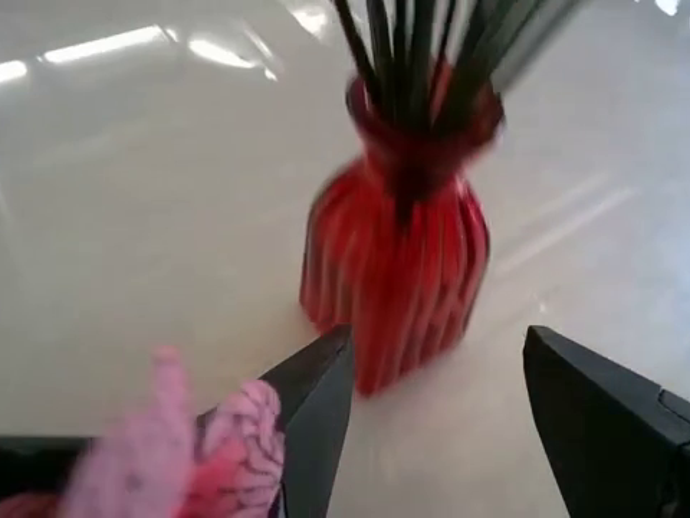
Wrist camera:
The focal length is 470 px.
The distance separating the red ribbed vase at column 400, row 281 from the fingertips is 1.2 in.
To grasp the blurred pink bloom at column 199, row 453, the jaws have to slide left.
